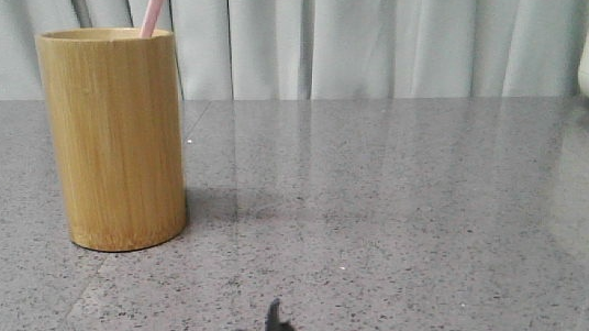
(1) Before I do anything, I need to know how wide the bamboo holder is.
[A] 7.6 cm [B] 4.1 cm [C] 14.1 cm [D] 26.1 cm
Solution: A
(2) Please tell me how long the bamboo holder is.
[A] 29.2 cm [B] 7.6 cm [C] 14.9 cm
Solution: C
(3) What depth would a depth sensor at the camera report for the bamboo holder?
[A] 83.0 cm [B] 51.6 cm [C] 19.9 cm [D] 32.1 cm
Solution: D
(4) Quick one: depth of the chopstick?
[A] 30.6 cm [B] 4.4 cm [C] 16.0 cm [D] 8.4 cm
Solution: A
